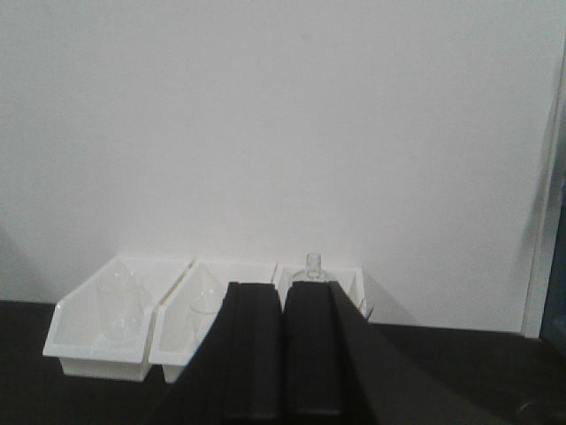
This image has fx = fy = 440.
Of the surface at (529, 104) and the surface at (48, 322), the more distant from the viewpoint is the surface at (48, 322).
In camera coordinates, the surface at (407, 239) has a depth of 77 cm.
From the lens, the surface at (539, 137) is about 71 cm away.
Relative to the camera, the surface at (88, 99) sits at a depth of 78 cm.
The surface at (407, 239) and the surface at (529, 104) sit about 29 cm from each other.
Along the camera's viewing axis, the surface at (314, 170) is 76 cm out.
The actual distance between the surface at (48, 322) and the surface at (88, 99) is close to 42 cm.
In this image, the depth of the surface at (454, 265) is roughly 78 cm.
